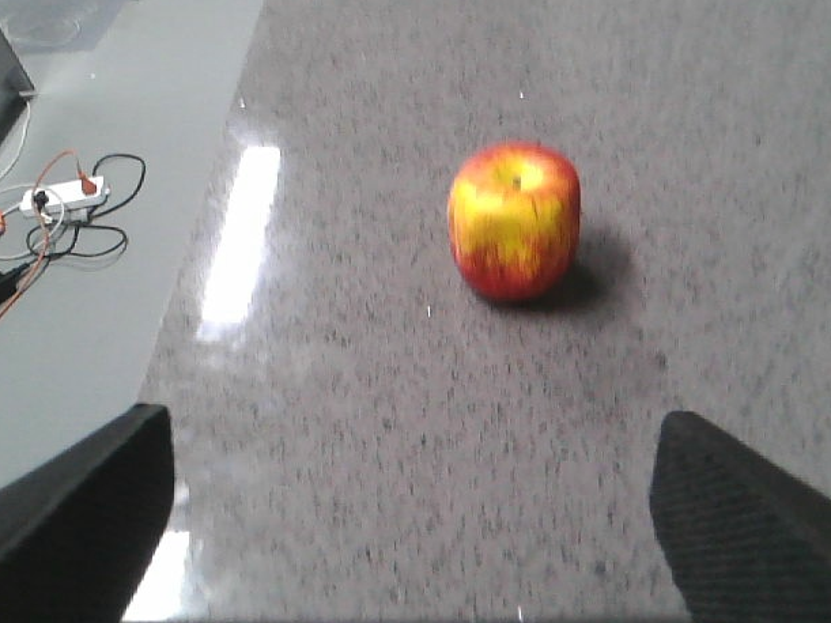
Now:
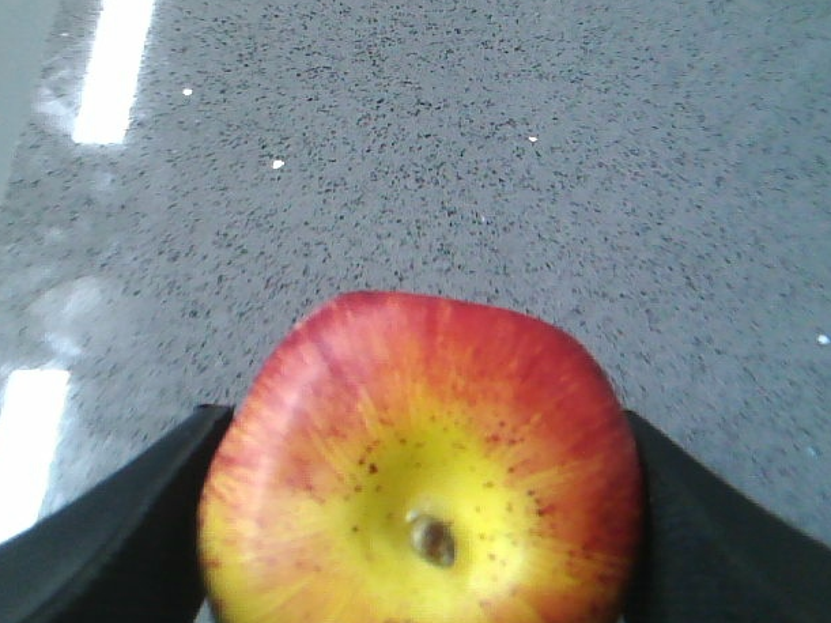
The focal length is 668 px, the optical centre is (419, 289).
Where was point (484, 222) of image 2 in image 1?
hidden
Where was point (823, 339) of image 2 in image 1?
out of view
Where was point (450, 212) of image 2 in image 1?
hidden
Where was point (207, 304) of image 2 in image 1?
[349, 252]
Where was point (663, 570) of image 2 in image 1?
on the gripper
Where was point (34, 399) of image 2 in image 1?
[227, 317]
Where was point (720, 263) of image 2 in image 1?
[770, 194]
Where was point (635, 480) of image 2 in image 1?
on the gripper
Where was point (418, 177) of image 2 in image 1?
hidden
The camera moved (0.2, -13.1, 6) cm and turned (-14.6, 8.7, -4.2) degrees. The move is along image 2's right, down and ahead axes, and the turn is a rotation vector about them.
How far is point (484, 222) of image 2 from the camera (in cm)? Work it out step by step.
In image 1: hidden, so can't triangulate
Estimated depth: about 33.7 cm
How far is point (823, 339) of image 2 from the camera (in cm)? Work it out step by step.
In image 1: out of view, so can't triangulate
Estimated depth: about 32.2 cm
